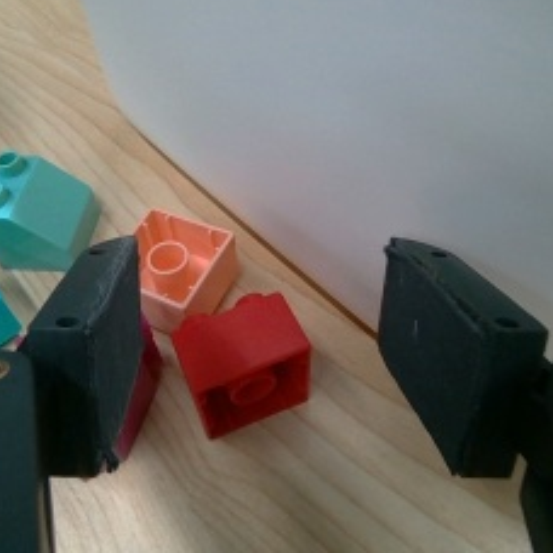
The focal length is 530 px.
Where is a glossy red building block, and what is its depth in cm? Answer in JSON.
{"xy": [243, 362], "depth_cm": 12.9}
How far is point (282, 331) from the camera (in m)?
0.134
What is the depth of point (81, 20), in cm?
32.0
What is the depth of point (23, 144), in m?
0.247
